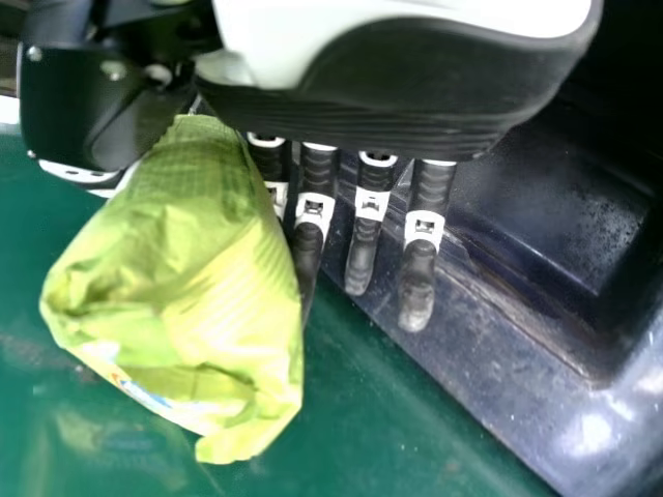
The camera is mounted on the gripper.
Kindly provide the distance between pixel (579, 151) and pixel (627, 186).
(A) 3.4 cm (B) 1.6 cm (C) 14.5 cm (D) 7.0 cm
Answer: D
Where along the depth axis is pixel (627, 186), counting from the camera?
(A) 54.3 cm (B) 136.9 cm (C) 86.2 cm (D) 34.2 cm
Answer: D
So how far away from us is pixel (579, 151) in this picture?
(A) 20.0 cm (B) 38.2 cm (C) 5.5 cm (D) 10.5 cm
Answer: B
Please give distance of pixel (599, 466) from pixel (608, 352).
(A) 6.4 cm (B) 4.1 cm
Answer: B
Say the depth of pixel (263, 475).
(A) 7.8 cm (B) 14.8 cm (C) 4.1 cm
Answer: A
